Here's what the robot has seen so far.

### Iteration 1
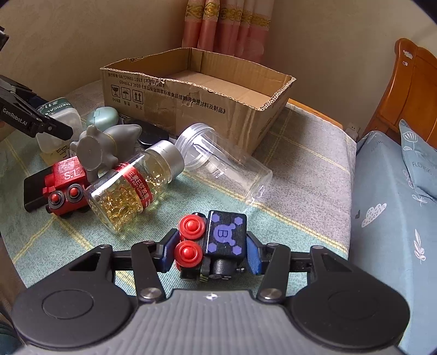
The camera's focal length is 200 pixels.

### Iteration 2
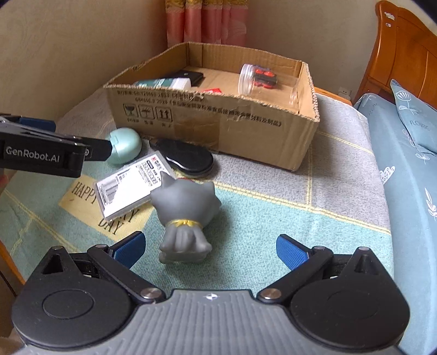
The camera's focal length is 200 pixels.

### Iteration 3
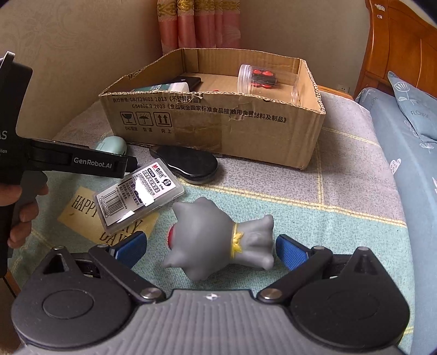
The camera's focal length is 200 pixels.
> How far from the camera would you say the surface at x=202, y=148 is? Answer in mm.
230 mm
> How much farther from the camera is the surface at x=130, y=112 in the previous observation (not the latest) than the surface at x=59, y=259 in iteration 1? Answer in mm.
97 mm
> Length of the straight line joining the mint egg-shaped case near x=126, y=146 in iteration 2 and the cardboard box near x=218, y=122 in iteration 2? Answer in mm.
112 mm
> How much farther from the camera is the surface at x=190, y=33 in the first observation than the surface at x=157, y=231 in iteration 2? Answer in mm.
337 mm
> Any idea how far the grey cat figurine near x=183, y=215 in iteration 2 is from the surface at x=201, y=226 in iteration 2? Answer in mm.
17 mm
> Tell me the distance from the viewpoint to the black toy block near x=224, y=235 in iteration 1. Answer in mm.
128 mm
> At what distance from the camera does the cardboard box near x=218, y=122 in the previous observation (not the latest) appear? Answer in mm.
208 mm
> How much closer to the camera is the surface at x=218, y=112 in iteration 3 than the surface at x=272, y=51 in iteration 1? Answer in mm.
799 mm
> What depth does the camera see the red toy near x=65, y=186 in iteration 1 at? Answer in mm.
154 mm
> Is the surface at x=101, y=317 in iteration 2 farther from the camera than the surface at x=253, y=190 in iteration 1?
no
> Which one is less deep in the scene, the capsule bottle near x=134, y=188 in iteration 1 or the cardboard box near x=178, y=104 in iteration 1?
the capsule bottle
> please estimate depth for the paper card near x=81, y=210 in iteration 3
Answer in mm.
195 mm
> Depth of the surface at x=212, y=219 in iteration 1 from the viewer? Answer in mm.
134 mm
